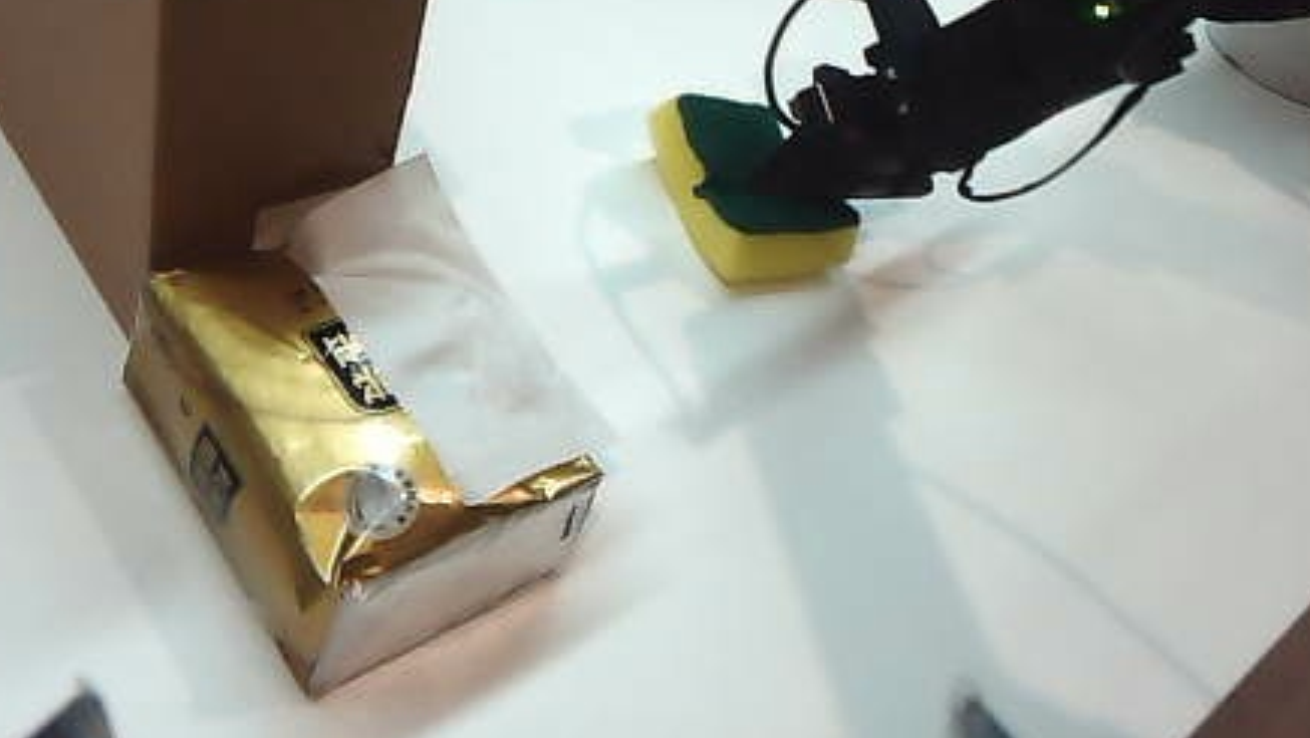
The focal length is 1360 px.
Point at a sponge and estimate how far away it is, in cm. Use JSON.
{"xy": [709, 143], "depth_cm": 64.1}
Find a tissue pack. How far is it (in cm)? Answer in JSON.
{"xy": [347, 528], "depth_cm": 40.1}
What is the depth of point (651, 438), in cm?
54.0
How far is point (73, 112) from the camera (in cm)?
47.3
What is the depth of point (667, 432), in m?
0.544
